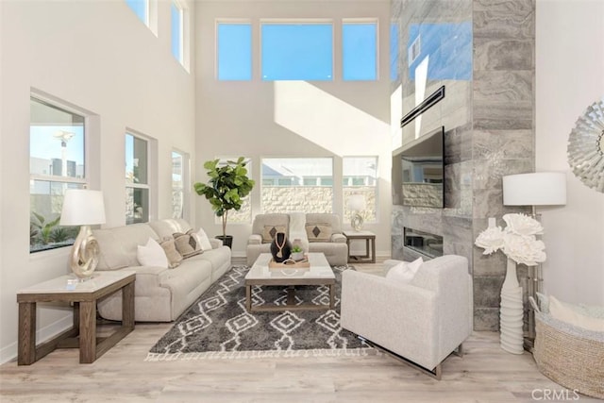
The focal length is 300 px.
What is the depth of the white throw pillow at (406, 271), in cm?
221.9
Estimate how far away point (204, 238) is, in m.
4.654
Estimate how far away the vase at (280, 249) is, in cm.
363.7
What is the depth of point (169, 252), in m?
3.623
